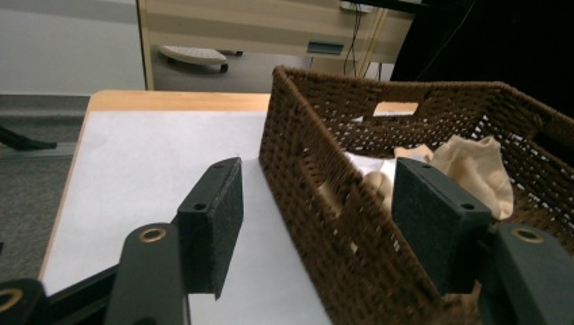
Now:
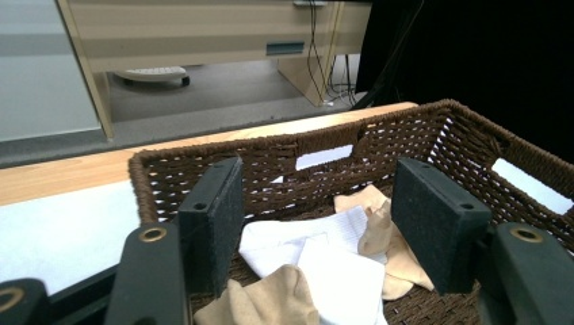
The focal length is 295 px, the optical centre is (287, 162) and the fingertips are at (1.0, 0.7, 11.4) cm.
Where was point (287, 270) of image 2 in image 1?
[374, 174]
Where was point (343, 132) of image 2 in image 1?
[416, 88]
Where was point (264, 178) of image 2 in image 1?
[351, 114]
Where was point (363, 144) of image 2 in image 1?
[427, 105]
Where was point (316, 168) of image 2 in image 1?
[387, 118]
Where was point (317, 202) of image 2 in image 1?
[379, 150]
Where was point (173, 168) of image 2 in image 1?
[299, 85]
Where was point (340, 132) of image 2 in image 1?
[414, 88]
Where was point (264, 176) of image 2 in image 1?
[351, 112]
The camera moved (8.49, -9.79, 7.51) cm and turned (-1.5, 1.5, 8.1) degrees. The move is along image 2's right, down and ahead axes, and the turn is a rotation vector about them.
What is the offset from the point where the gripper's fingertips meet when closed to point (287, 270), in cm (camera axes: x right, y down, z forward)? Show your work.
In image 1: (374, 174)
Lens distortion: small
Corrected for the turn = (374, 174) rotated by (1.5, -1.5, -8.1) degrees = (366, 154)
Disparity in y = 154 - 270 = -116 px
Pixels from centre = 154 - 162 = -8 px
Depth = (focal length * move down - pixels from centre * move ahead) / disparity = (295 * (-9.79) - (-8) * 7.51) / (-116) = (-2888.05 - (-60.08)) / (-116) = -2827.97 / (-116) = 24.4 cm
Right of the camera = (x - centre x) * depth / focal length = (287 - 287) * 24.4 / 295 = 0.0 cm
Down from the camera = (y - centre y) * depth / focal length = (270 - 162) * 24.4 / 295 = 8.9 cm
Offset = (right, down, depth) - fingertips = (0.0, 8.9, 24.4) - (1.0, 0.7, 11.4) = (-1.0, 8.2, 13.0) cm
Between the fingers? no
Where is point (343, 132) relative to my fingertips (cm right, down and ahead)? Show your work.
In image 1: (416, 88)
Lens distortion: small
Corrected for the turn = (416, 88) rotated by (1.5, -1.5, -8.1) degrees = (396, 64)
Disparity in y = 64 - 132 = -68 px
Pixels from centre = 64 - 162 = -98 px
Depth = (focal length * move down - pixels from centre * move ahead) / disparity = (295 * (-9.79) - (-98) * 7.51) / (-68) = (-2888.05 - (-735.98)) / (-68) = -2152.07 / (-68) = 31.6 cm
Right of the camera = (x - centre x) * depth / focal length = (343 - 287) * 31.6 / 295 = 6.0 cm
Down from the camera = (y - centre y) * depth / focal length = (132 - 162) * 31.6 / 295 = -3.2 cm
Offset = (right, down, depth) - fingertips = (6.0, -3.2, 31.6) - (1.0, 0.7, 11.4) = (5.0, -3.9, 20.2) cm
Between the fingers? no
